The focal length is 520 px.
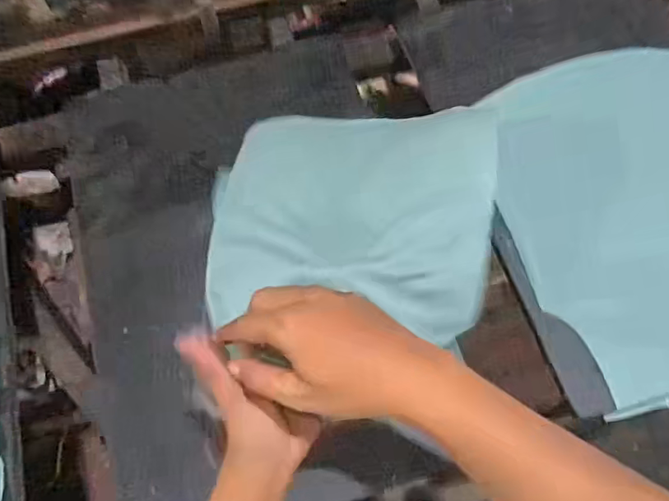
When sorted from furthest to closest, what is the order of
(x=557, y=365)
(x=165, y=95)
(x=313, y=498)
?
1. (x=165, y=95)
2. (x=557, y=365)
3. (x=313, y=498)

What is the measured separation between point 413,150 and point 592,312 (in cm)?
43.2

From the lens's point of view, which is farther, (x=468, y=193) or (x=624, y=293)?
(x=624, y=293)

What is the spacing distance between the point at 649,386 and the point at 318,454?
50.4cm

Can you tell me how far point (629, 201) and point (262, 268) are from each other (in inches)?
22.12

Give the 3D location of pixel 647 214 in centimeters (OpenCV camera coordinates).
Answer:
(45.0, -5.2, 73.4)

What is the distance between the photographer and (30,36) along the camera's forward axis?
837 mm

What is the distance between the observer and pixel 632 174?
747 millimetres

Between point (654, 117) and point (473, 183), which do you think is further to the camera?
point (654, 117)

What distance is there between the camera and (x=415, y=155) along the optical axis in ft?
1.791

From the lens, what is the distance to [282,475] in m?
0.405

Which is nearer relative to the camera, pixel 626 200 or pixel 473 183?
pixel 473 183

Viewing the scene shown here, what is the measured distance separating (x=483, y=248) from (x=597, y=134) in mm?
408

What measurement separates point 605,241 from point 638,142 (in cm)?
15.0

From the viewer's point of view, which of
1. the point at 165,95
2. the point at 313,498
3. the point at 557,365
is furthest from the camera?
the point at 165,95

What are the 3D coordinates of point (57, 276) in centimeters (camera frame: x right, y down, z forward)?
(-51.7, 4.8, 99.3)

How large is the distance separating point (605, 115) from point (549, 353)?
0.403 meters

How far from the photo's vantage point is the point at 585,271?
31.02 inches

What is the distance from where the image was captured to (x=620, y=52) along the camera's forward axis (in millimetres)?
767

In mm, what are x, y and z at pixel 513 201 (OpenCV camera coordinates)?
(290, -79, 833)

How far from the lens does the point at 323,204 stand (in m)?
0.537

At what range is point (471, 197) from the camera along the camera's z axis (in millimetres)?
522

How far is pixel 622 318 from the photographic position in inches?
29.51
